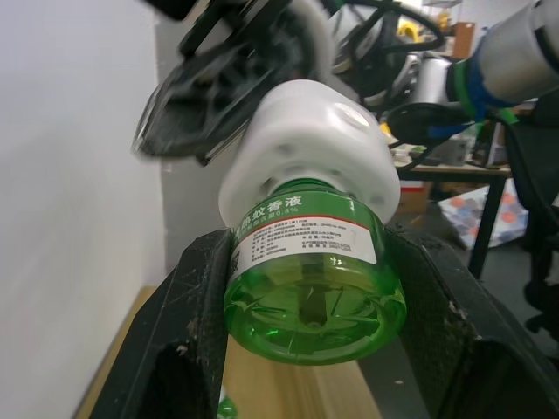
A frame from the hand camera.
**Question:** So how far away from us is the green liquid bottle seen at (312,283) in this picture? Give it in cm. A rough figure will do.
**Answer:** Approx. 7 cm.

**Question:** is the spot at pixel (86,395) further away than 70 cm from cam
Return a boolean.
**Answer:** False

**Question:** Depth reading at the spot at pixel (356,172)? Give it in cm. A rough figure will do.
**Answer:** Approx. 10 cm.

**Question:** Depth estimate for the spot at pixel (384,159), please. Give it in cm. A rough figure will do.
**Answer:** Approx. 10 cm.

